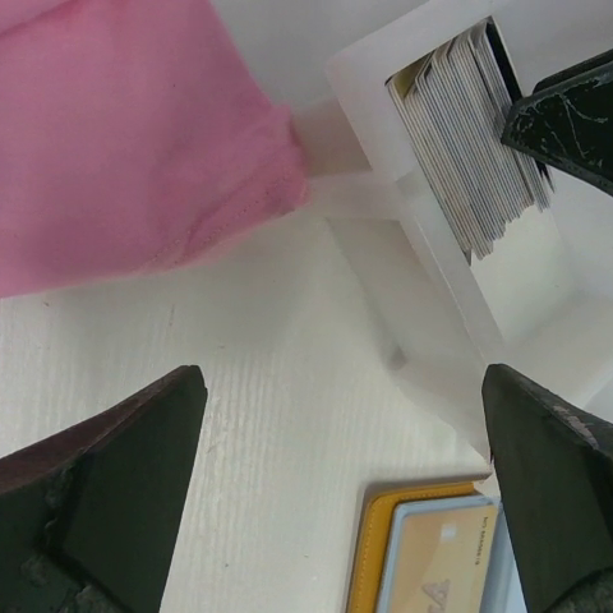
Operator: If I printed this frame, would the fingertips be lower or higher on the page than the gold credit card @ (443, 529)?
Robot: Higher
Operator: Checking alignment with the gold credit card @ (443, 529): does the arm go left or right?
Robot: Right
